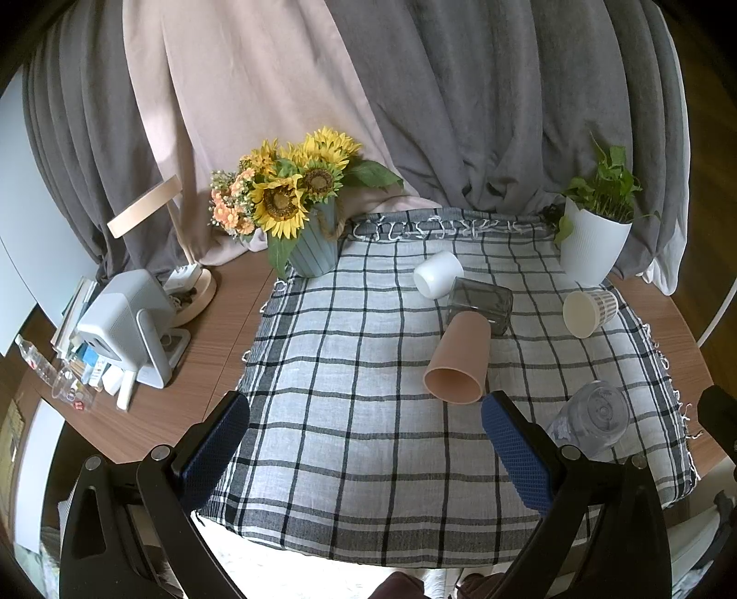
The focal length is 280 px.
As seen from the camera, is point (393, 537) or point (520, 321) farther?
point (520, 321)

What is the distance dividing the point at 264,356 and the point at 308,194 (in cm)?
26.0

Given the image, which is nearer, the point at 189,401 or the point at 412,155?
the point at 189,401

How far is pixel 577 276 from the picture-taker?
1.417 ft

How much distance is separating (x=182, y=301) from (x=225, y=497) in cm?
43.4

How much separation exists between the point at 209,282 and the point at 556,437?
2.246 feet

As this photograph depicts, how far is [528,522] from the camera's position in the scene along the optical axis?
0.207 m

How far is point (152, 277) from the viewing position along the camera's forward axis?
38.8 centimetres

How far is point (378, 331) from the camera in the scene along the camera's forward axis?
0.438 metres

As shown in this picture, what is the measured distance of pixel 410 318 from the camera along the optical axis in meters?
0.447

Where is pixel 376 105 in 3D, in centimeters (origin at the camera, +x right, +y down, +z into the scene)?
(2.3, -42.9, 47.0)

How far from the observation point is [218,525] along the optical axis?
25.1cm

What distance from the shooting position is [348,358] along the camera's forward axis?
1.346ft

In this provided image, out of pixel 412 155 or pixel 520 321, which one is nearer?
pixel 520 321

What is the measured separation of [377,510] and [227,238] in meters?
0.726

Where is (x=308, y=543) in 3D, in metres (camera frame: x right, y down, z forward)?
(-0.063, 0.257, 0.235)

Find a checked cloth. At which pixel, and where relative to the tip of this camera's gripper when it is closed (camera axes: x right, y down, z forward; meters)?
(350, 368), offset (-0.020, 0.044, 0.268)

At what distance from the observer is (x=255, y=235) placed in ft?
2.185
